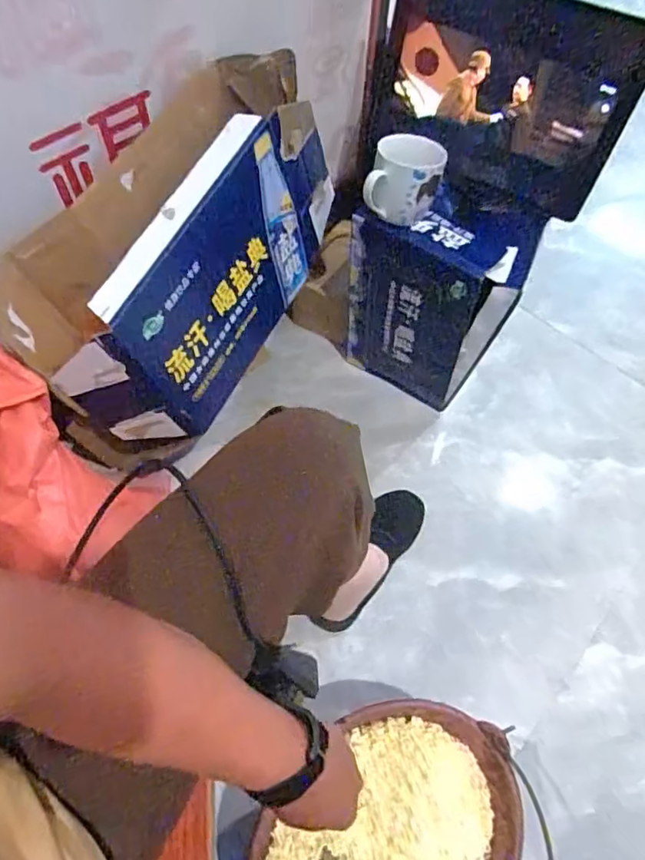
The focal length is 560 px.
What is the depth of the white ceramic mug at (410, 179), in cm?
69.6
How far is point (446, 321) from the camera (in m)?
0.791
